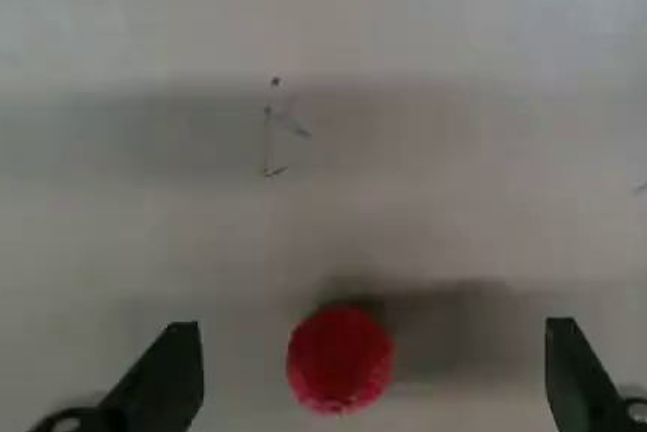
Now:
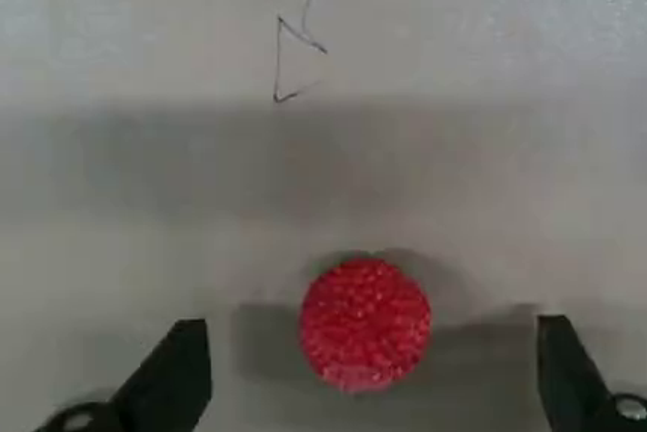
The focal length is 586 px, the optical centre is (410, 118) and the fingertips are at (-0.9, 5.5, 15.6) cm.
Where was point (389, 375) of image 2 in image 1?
[359, 403]
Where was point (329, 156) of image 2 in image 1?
[310, 219]
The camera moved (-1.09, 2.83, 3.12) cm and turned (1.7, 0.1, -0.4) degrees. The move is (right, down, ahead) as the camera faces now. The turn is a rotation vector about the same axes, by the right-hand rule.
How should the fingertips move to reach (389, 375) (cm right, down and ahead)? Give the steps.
Same point in image 1: (359, 403)
Lens distortion: small
Corrected for the turn = (359, 403) rotated by (-1.7, -0.1, 0.4) degrees = (355, 424)
Parallax in y = 424 - 375 = 49 px
Pixels from centre = 424 - 118 = 306 px
Depth = (focal length * move down - pixels from centre * move ahead) / parallax = (586 * 2.83 - 306 * 3.12) / 49 = (1658.38 - 954.72) / 49 = 703.66 / 49 = 14.4 cm
Right of the camera = (x - centre x) * depth / focal length = (389 - 410) * 14.4 / 586 = -0.5 cm
Down from the camera = (y - centre y) * depth / focal length = (375 - 118) * 14.4 / 586 = 6.3 cm
From the fingertips = (right, down, depth) - fingertips = (-0.5, 6.3, 14.4) - (-0.9, 5.5, 15.6) = (0.4, 0.8, -1.2) cm
If I closed now, would that point be between the fingertips? yes
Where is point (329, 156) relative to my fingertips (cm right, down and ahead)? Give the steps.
Same point in image 1: (310, 219)
Lens distortion: small
Corrected for the turn = (310, 219) rotated by (-1.7, -0.1, 0.4) degrees = (308, 236)
Parallax in y = 236 - 156 = 80 px
Pixels from centre = 236 - 118 = 118 px
Depth = (focal length * move down - pixels from centre * move ahead) / parallax = (586 * 2.83 - 118 * 3.12) / 80 = (1658.38 - 368.16) / 80 = 1290.22 / 80 = 16.1 cm
Right of the camera = (x - centre x) * depth / focal length = (329 - 410) * 16.1 / 586 = -2.2 cm
Down from the camera = (y - centre y) * depth / focal length = (156 - 118) * 16.1 / 586 = 1.0 cm
From the fingertips = (right, down, depth) - fingertips = (-2.2, 1.0, 16.1) - (-0.9, 5.5, 15.6) = (-1.3, -4.5, 0.5) cm
If I closed now, would that point be between the fingertips? no
